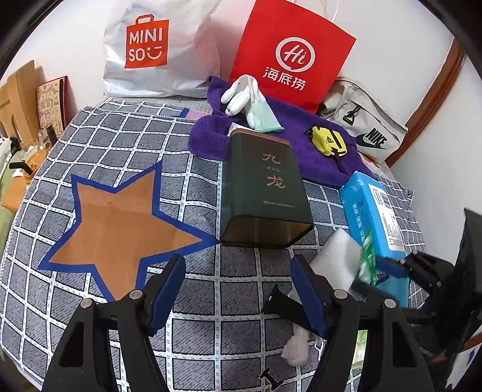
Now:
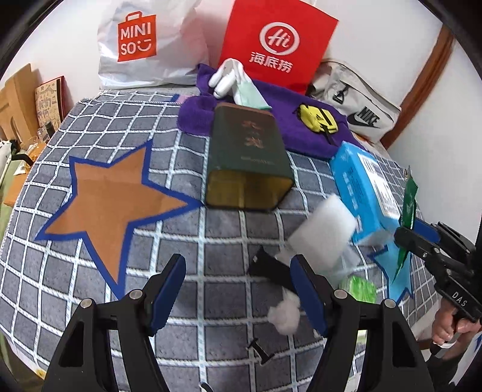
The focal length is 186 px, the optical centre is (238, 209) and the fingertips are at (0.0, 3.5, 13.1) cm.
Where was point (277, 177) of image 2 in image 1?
[298, 222]
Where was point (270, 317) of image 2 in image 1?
[283, 353]
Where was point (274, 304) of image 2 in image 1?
[286, 339]
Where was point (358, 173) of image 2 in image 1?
[369, 206]
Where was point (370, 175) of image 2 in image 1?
[379, 207]
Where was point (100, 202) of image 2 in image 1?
[107, 232]
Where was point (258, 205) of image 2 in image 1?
[272, 242]
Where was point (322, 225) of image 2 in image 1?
[331, 259]
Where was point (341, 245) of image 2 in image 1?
[348, 279]
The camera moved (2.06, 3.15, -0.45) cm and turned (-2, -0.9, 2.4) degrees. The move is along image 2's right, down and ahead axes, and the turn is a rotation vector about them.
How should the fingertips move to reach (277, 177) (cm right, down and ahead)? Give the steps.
Match in image 1: (298, 222)
Lens distortion: small
Without the rotation = (298, 222) rotated by (2, 0.9, -2.4) degrees = (302, 213)
Shift in y = 213 − 177 = 36 px
Pixels from centre = 213 − 209 = 4 px
Depth = (focal length × move down − pixels from centre × move ahead) / shift = (186 × 3.15 − 4 × (-0.45)) / 36 = (585.9 − (-1.8)) / 36 = 587.7 / 36 = 16.3 cm
Right of the camera ≈ 3.6 cm
Down from the camera ≈ -2.9 cm
From the fingertips = (right, down, depth) − fingertips = (3.6, -2.9, 16.3) − (0.0, 3.5, 13.1) = (3.6, -6.4, 3.2) cm
Between the fingers? no
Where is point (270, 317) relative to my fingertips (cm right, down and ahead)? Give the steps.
Match in image 1: (283, 353)
Lens distortion: too large to triangulate
Estimated depth ≈ 12.9 cm
Right of the camera ≈ 2.6 cm
Down from the camera ≈ 8.7 cm
From the fingertips = (right, down, depth) − fingertips = (2.6, 8.7, 12.9) − (0.0, 3.5, 13.1) = (2.6, 5.2, -0.2) cm
Between the fingers? no
